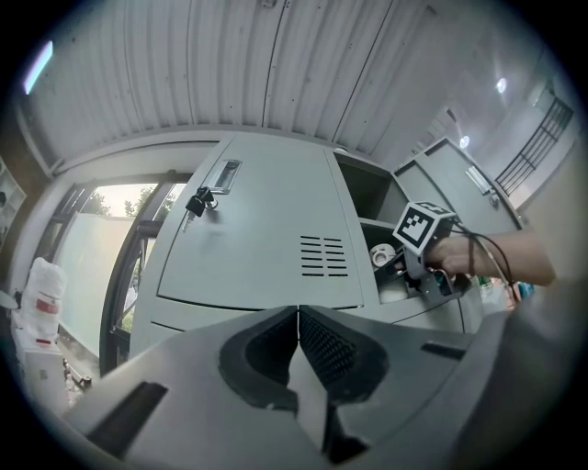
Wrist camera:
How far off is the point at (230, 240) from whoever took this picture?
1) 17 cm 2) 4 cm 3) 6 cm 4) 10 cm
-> 1)
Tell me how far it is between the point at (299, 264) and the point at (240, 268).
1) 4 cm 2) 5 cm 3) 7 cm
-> 3)
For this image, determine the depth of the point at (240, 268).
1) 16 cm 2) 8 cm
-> 1)
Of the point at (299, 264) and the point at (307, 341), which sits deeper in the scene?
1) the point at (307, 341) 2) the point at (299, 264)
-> 2)
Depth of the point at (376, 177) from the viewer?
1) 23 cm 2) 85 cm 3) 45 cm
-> 3)
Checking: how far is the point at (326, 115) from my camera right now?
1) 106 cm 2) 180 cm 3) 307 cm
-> 1)
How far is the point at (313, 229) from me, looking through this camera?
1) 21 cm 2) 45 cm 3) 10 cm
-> 1)
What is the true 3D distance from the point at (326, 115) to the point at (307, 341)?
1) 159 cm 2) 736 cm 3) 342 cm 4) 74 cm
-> 1)
